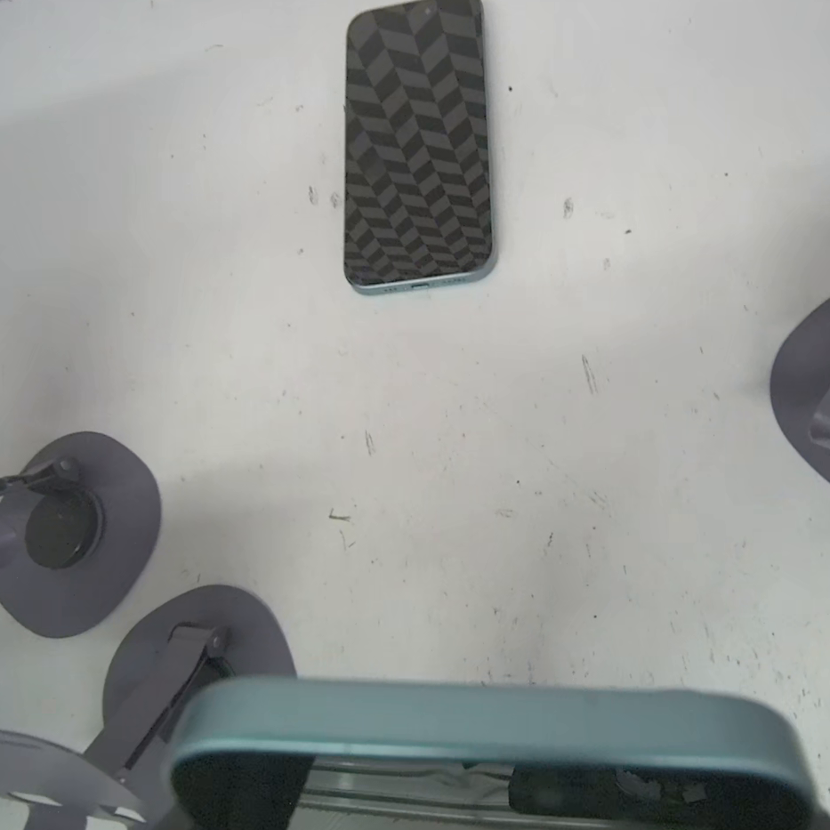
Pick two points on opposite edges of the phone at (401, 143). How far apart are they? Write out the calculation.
Real size ≈ 6.9 cm
Edge pixels: (346, 146), (486, 139)
Size in the image = √((486 - 346)² + (146 - 139)²) = 140 px
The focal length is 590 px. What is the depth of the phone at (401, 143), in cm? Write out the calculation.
Depth = focal length × real size / size in the image = 590 × 6.9 / 140 = 29.1 cm
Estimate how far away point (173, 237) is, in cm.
30.4
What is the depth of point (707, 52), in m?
0.285
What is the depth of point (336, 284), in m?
0.283
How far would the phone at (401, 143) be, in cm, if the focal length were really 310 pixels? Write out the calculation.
Depth = focal length × real size / size in the image = 310 × 6.9 / 140 = 15.3 cm
